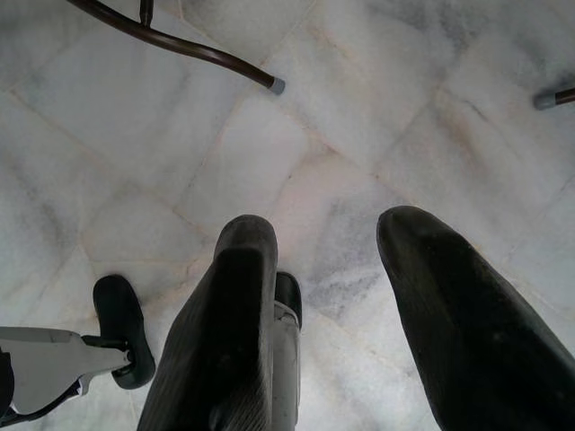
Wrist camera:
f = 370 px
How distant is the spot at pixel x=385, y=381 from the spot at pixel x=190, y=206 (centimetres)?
~45.5 cm.
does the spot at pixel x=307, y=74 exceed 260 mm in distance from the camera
Yes.
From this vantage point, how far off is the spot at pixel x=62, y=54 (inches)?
~25.7 in.
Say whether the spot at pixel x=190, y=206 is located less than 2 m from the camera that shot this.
Yes.
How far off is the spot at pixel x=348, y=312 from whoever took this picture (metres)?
~0.629 m.
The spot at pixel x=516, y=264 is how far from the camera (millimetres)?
~628 mm.
